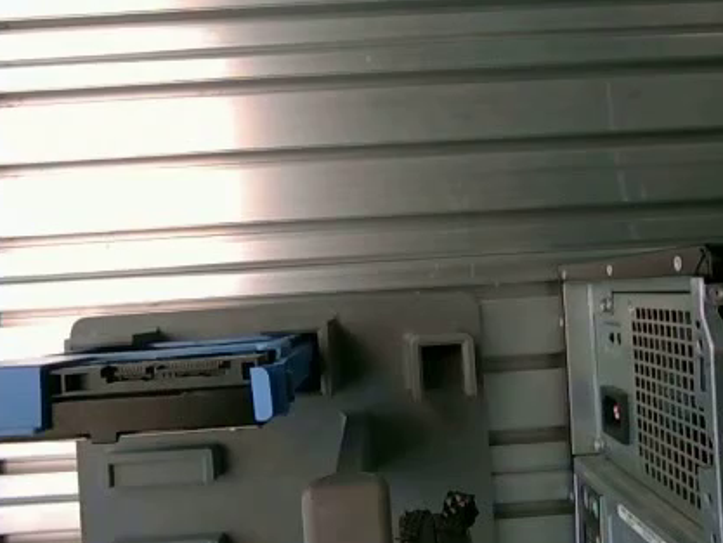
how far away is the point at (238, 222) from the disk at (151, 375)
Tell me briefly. 0.165 m
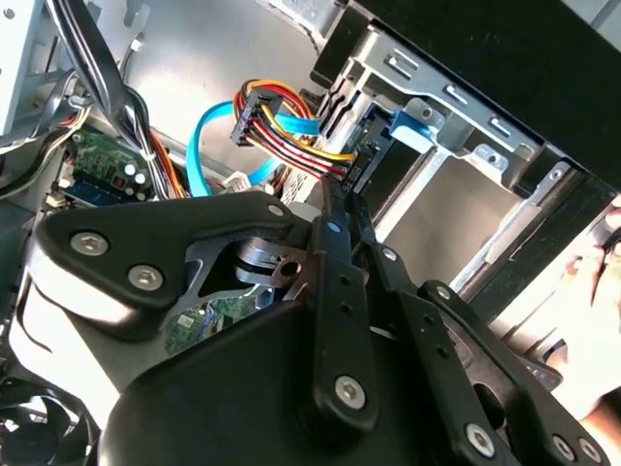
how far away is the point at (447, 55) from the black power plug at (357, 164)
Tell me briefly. 0.054 m
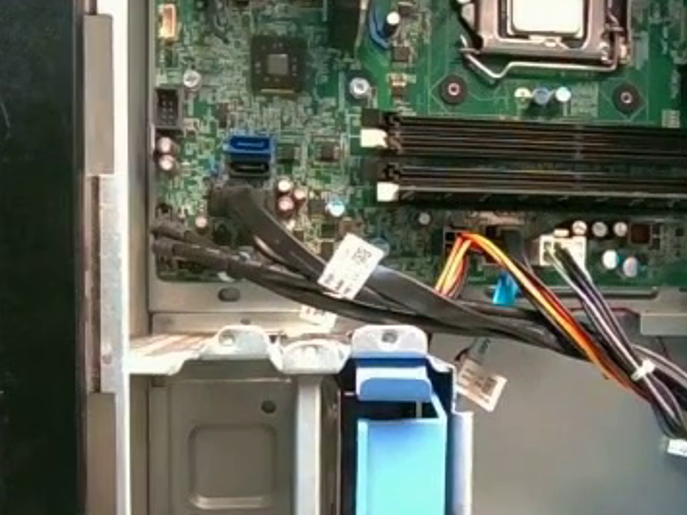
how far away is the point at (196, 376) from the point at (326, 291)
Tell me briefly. 0.098 m
